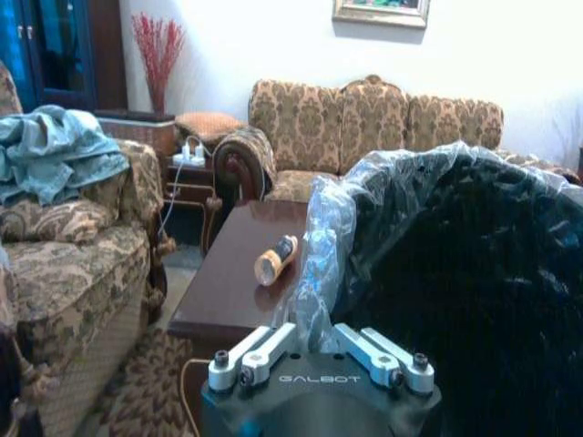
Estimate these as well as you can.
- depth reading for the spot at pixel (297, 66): 259 cm
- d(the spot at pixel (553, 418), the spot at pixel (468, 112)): 256 cm
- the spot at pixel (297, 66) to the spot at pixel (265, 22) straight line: 38 cm
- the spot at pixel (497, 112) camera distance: 235 cm
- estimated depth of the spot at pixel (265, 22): 251 cm
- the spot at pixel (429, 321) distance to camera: 24 cm
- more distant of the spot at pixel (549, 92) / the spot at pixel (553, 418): the spot at pixel (549, 92)
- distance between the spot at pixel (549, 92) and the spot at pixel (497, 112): 71 cm
